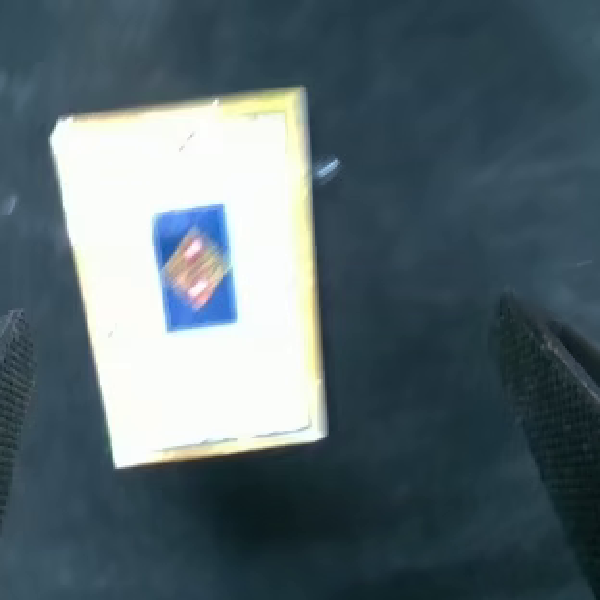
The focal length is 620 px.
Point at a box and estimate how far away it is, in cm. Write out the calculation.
Position in the image: (187, 185)
Opposite edges: (176, 105), (220, 454)
Size in pixels = √((220 − 176)² + (454 − 105)²) = 352 px
Real size ≈ 9.6 cm
Distance = focal length × real size / size in pixels = 620 × 9.6 / 352 = 16.9 cm
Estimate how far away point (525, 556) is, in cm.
22.3
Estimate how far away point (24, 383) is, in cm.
11.9
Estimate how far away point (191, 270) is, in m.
0.165
